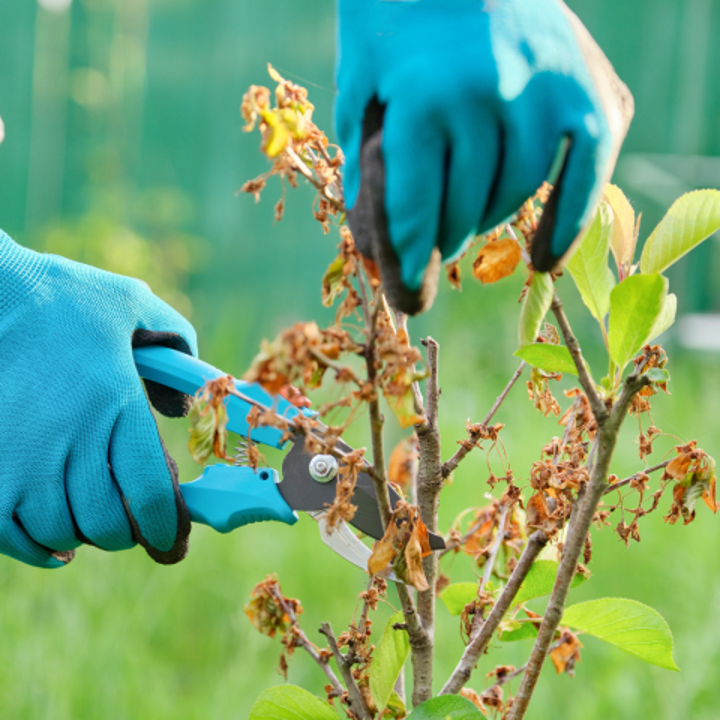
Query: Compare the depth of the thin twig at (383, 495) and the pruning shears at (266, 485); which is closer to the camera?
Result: the thin twig
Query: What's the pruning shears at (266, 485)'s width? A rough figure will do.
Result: 7 cm
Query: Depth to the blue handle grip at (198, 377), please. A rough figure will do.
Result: 54 cm
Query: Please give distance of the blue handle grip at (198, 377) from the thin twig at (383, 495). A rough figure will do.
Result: 14 cm
